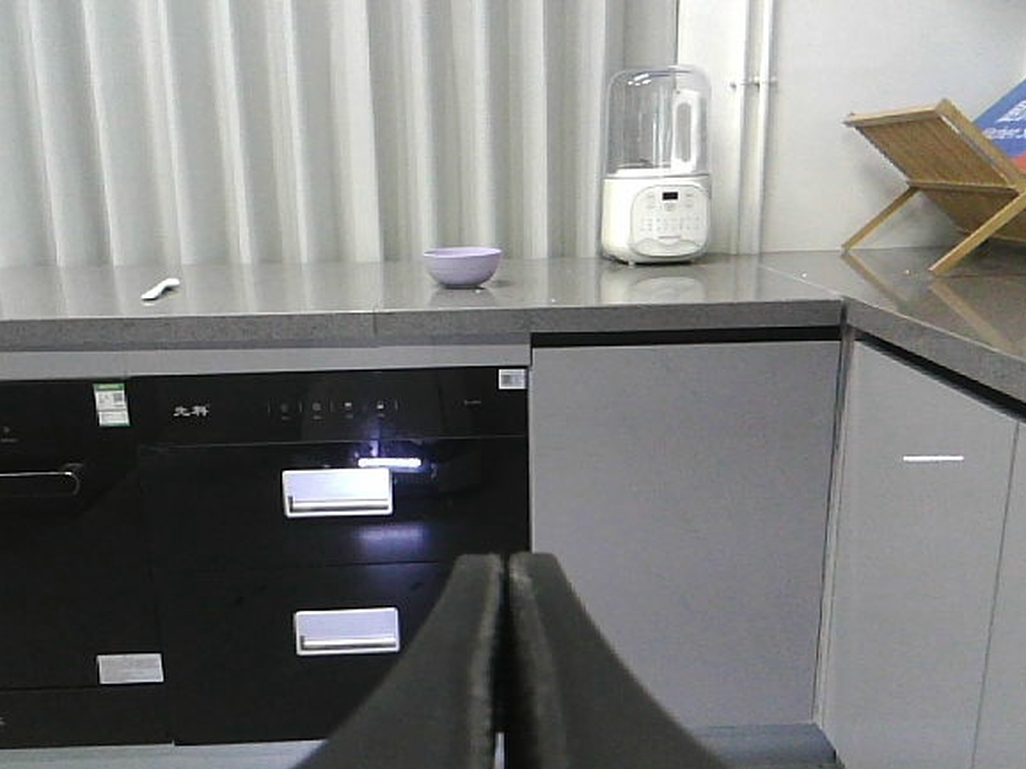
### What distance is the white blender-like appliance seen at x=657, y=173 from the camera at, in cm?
164.0 centimeters

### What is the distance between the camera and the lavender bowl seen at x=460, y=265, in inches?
54.9 inches

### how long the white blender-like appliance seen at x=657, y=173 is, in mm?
358 millimeters

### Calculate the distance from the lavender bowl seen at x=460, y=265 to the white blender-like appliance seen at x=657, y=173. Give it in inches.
18.8 inches

